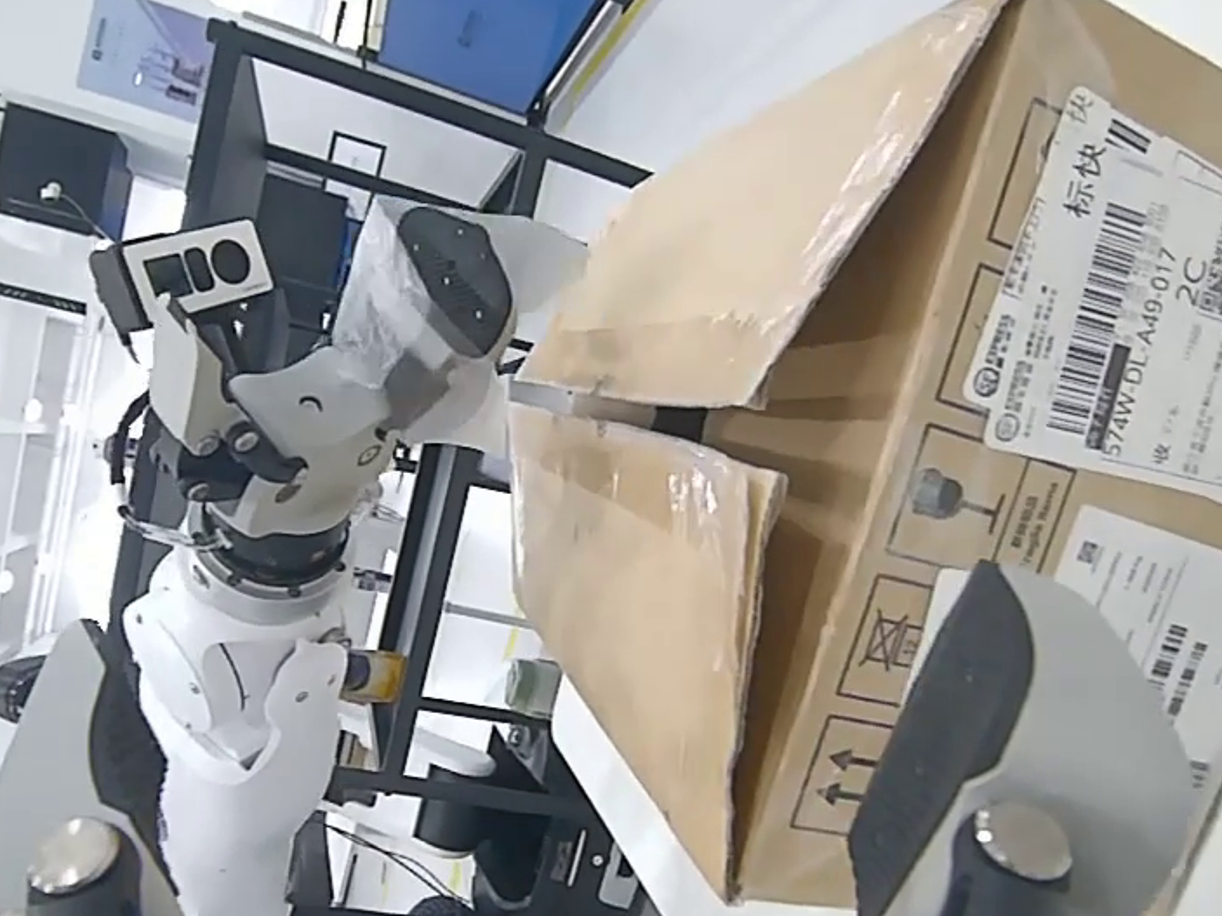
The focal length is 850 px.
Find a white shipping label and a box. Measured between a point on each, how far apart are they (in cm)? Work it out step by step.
White shipping label: pixel (1179, 334), depth ≈ 21.6 cm
Box: pixel (1024, 289), depth ≈ 20.2 cm
Gap across the image ≈ 5.1 cm
Depth gap = 21.6 − 20.2 = 1.4 cm
Total distance = √(gap across the image² + depth gap²) = √(5.1² + 1.4²) = 5.3 cm
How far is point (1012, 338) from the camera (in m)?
0.204
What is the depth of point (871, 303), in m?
0.218
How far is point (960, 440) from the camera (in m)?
0.209
